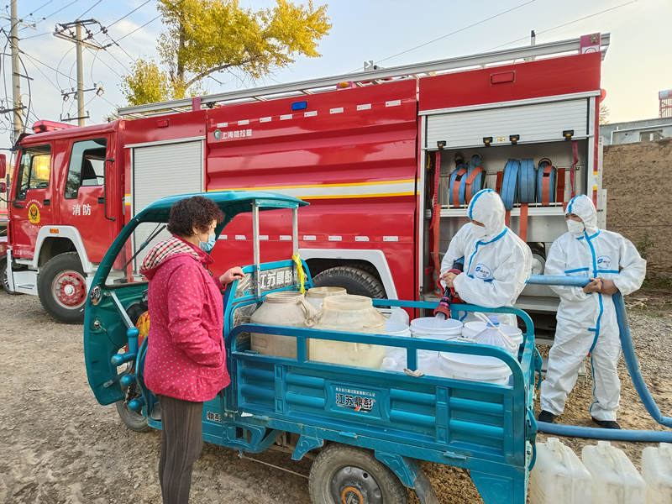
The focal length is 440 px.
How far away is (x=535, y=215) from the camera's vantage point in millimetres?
3746

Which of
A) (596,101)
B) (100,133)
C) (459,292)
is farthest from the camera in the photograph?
(100,133)

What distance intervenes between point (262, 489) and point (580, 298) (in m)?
2.58

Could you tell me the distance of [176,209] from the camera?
2047 mm

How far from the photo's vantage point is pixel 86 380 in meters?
4.30

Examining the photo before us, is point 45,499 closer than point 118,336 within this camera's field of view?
Yes

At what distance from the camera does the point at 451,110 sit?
154 inches

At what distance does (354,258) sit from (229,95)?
7.95 feet

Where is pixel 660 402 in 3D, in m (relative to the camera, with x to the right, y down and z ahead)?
(2.74, 1.27, 3.68)

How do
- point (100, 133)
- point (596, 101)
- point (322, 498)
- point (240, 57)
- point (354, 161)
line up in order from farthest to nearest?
point (240, 57) → point (100, 133) → point (354, 161) → point (596, 101) → point (322, 498)

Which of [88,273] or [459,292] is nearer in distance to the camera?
[459,292]

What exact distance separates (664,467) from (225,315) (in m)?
2.15

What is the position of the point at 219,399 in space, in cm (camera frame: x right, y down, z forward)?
(-65, 82, 243)

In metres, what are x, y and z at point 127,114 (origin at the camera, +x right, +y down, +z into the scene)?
(-2.90, -1.91, 6.06)

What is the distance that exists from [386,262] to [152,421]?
2437mm

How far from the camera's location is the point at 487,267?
291cm

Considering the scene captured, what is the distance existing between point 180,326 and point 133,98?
13.5 metres

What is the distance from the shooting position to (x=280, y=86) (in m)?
4.63

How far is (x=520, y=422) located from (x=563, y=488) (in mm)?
476

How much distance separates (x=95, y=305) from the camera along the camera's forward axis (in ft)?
9.88

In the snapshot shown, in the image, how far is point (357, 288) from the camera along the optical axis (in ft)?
14.5

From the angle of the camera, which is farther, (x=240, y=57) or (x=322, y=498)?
(x=240, y=57)

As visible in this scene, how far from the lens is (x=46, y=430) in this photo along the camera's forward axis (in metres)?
3.33
